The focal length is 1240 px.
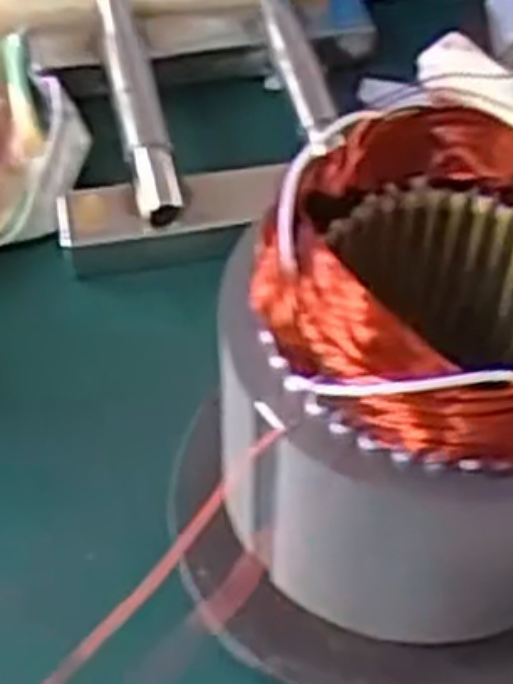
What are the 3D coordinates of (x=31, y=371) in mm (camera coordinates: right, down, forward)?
(-109, 14, 609)

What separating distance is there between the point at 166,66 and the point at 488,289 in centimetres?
30.0

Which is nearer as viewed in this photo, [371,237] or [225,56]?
[371,237]

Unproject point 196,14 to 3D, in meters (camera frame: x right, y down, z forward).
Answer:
(-0.034, -0.192, 0.735)

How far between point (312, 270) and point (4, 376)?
25.6cm

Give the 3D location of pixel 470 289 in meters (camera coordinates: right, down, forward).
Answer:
(0.085, -0.021, 0.491)

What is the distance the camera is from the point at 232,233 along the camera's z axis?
62.1 cm

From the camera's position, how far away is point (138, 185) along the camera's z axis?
0.632 meters

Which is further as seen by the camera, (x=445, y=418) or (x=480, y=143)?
(x=480, y=143)

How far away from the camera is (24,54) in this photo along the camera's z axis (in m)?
0.695

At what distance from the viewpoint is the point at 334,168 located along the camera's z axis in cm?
42.8

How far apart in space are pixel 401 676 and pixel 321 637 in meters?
0.036

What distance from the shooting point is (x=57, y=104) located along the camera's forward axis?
68.6cm

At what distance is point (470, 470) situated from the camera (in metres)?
0.388

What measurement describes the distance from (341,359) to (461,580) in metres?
0.107

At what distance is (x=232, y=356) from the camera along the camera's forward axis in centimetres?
40.4

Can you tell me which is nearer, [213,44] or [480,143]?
[480,143]

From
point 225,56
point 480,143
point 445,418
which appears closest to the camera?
point 445,418

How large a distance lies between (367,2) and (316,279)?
16.86 inches

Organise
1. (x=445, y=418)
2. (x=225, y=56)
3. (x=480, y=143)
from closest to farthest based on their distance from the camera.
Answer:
1. (x=445, y=418)
2. (x=480, y=143)
3. (x=225, y=56)

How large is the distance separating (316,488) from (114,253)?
0.820 ft

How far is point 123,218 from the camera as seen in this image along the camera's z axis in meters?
0.627

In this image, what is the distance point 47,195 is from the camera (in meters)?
0.652
